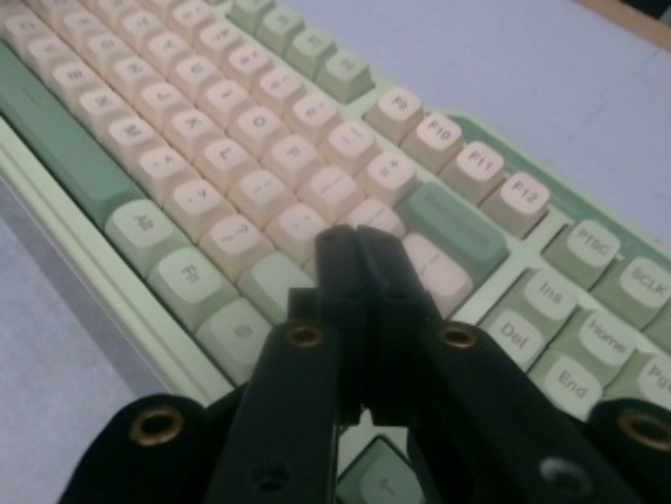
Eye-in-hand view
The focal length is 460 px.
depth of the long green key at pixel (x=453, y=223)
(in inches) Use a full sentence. The long green key at pixel (x=453, y=223) is at a depth of 5.9 in.
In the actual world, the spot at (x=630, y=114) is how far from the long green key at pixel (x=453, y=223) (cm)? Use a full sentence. The straight-line distance between the spot at (x=630, y=114) and the long green key at pixel (x=453, y=223) is 19.3 cm.
